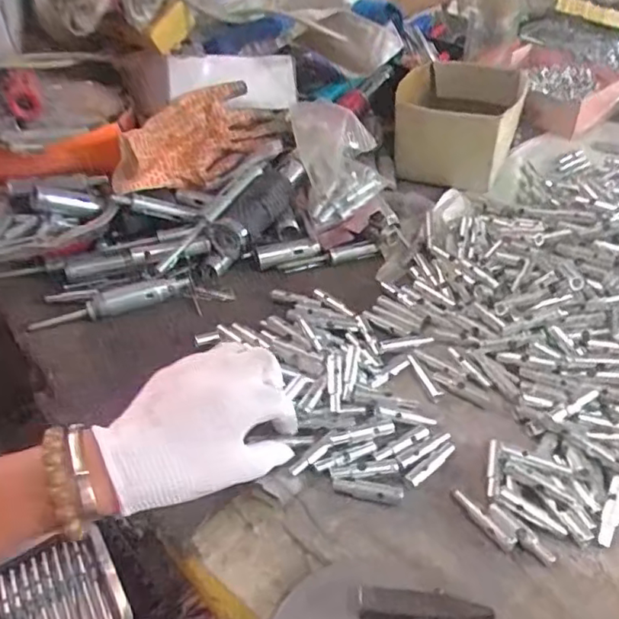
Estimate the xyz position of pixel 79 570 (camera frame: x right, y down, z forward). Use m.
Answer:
(-0.280, 0.318, 0.717)

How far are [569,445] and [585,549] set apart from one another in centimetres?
7.8

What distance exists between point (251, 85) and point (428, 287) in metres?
0.340

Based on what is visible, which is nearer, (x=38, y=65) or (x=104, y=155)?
(x=104, y=155)

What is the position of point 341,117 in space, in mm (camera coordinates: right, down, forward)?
(37, -220, 676)

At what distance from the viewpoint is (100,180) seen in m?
0.629

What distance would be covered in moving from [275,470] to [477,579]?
15.7 cm

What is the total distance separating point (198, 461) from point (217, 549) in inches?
2.72

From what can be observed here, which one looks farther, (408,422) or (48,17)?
(48,17)

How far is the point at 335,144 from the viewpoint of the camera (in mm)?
672

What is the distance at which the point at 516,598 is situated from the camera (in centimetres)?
37.6

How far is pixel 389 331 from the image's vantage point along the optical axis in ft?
1.839

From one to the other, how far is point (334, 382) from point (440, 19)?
0.827 meters

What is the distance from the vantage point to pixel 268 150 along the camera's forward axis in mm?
669

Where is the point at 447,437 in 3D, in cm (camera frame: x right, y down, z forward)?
(10.9, 10.2, 46.6)

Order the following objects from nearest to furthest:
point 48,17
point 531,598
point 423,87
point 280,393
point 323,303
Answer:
1. point 531,598
2. point 280,393
3. point 323,303
4. point 48,17
5. point 423,87

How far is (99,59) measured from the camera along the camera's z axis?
70.9 centimetres

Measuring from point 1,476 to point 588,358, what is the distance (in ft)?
1.482

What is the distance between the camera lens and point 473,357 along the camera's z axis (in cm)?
52.7

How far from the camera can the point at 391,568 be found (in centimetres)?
38.4

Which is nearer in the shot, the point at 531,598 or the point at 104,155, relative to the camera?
the point at 531,598

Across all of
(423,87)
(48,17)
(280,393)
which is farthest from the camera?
(423,87)

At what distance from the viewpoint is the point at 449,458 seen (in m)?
0.454
